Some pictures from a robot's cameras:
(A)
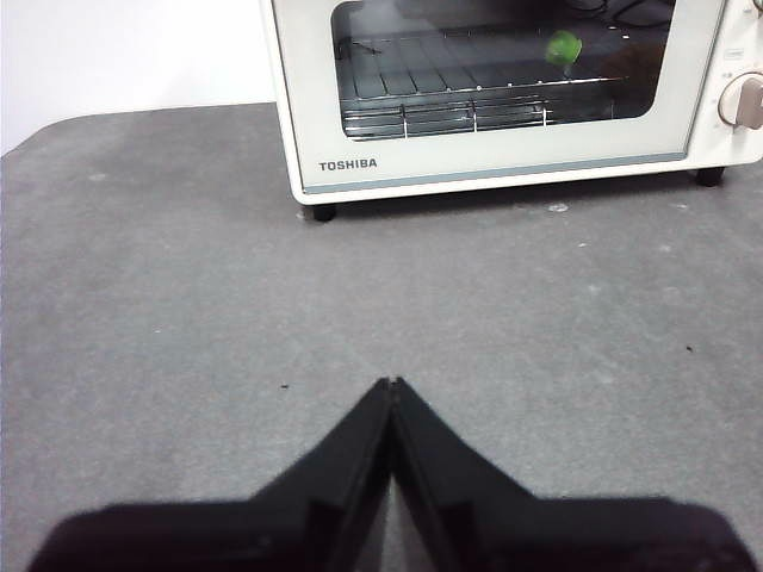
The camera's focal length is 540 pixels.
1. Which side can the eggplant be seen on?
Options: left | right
right
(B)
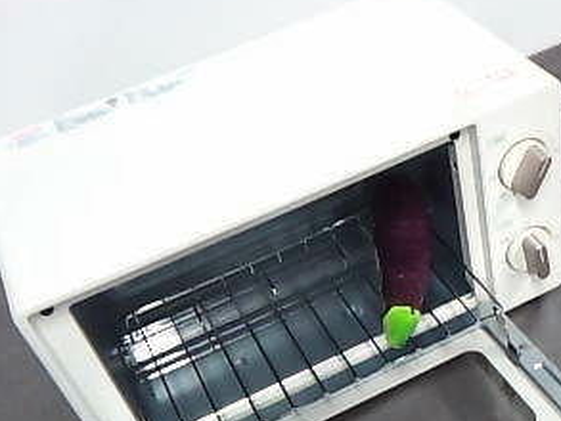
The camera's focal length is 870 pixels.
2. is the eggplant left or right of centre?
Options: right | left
right
